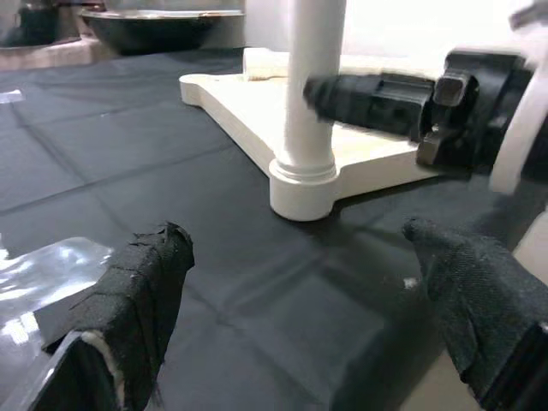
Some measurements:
Query: Please report the distance between the lens and point (26, 84).
Result: 64.7 cm.
Query: Distance of point (473, 209) from the lens?
Result: About 29.7 cm.
Query: Point (294, 288) is how far from the camera?
Result: 21.2 cm or so.
Query: From where the camera sits, does point (75, 95) lie nearer than point (172, 167)? Yes or no?
Result: no
Query: From where the camera stands, is point (89, 312) or point (429, 152) closer?
Result: Point (89, 312) is nearer the lens.
